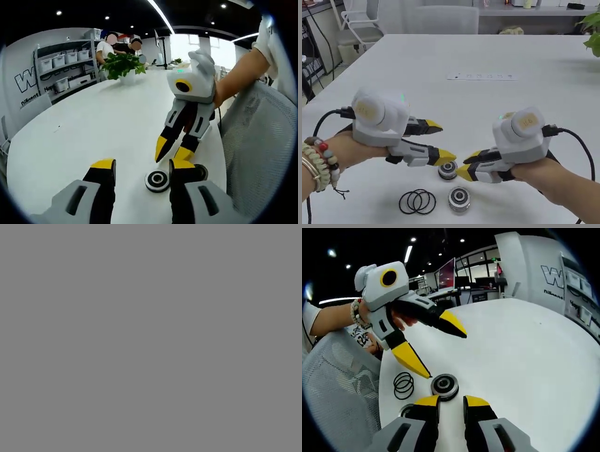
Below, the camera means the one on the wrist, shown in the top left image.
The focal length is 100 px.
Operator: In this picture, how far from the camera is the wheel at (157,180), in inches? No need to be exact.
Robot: It's about 5in away.
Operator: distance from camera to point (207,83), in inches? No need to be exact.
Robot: The depth is 5in.
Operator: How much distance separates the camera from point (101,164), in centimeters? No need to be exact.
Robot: It's about 9cm away.
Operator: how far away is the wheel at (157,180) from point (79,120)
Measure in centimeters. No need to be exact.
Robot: My estimate is 38cm.
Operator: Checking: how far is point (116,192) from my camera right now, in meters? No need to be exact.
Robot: Its depth is about 0.13m.
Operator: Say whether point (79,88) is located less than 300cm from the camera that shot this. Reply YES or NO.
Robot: YES.
